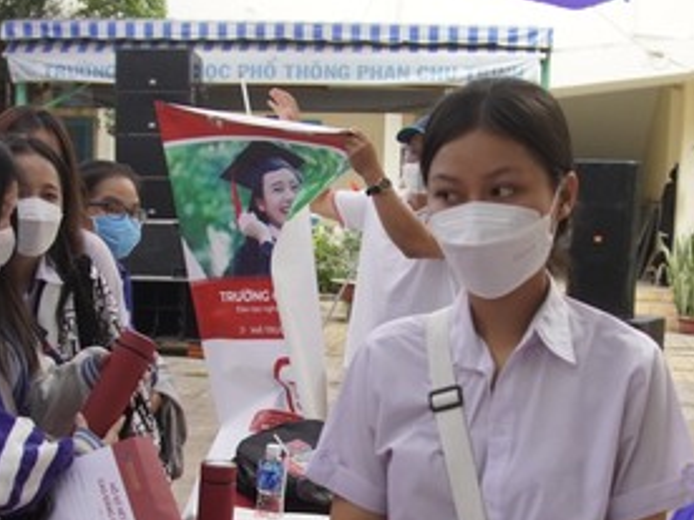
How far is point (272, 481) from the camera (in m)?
3.262
